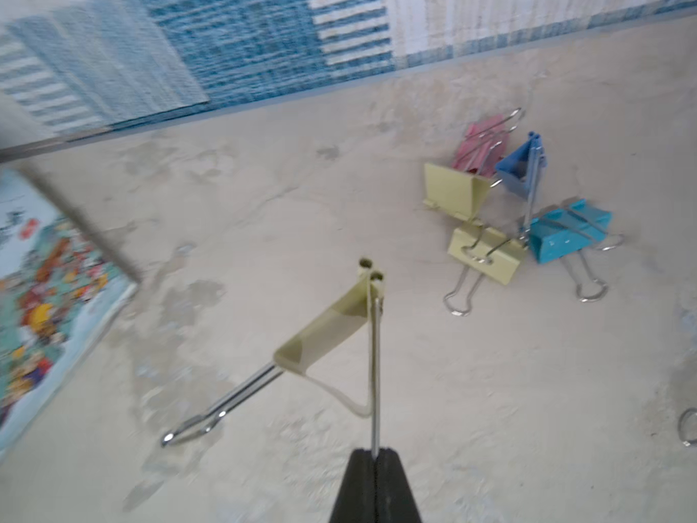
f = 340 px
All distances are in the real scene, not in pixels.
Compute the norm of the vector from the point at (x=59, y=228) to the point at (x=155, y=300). 135 millimetres
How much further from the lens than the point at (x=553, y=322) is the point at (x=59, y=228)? 129 millimetres
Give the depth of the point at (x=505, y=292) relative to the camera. 256 millimetres
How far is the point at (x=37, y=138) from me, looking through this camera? 458 millimetres
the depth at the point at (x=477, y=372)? 242 millimetres
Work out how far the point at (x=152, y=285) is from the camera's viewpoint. 335 millimetres
